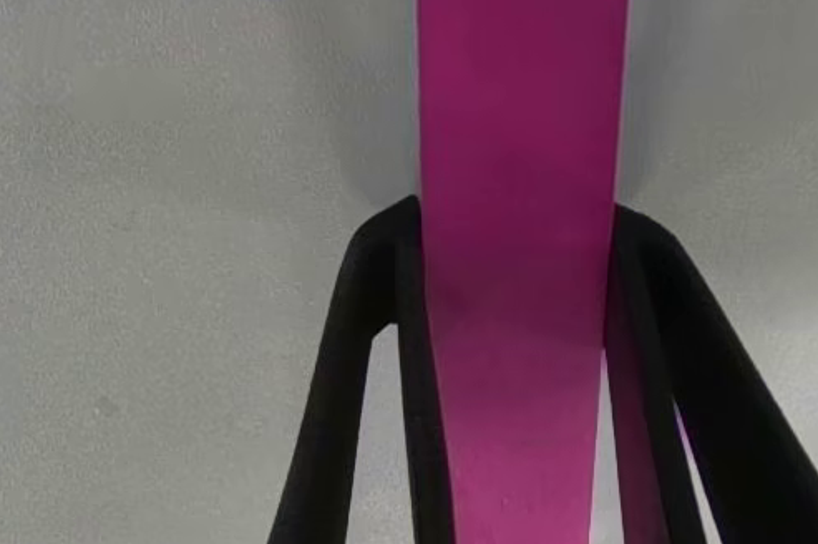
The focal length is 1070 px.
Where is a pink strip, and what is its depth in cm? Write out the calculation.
Position in the image: (521, 111)
Edges: (422, 201), (614, 201)
Apparent size = 614 − 422 = 192 px
Real size ≈ 1.9 cm
Distance from the camera = focal length × real size / apparent size = 1070 × 1.9 / 192 = 10.6 cm
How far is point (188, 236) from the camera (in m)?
0.129
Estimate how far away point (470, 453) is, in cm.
12.2
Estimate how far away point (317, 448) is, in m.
0.092
